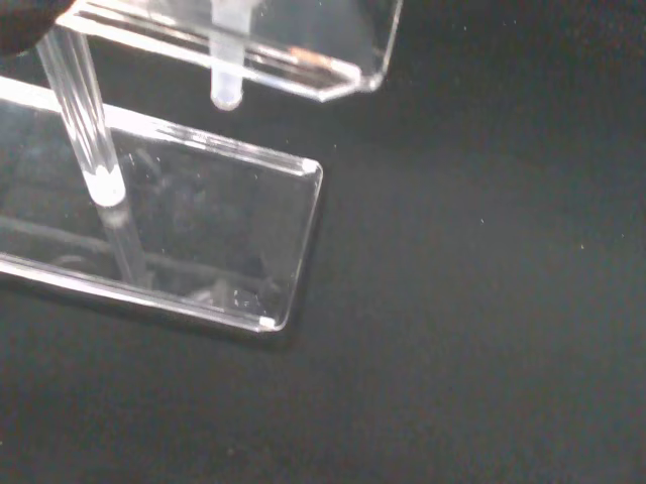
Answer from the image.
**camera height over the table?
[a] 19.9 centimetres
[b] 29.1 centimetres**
[b]

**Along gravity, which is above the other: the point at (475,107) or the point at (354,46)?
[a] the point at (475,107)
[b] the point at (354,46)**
[b]

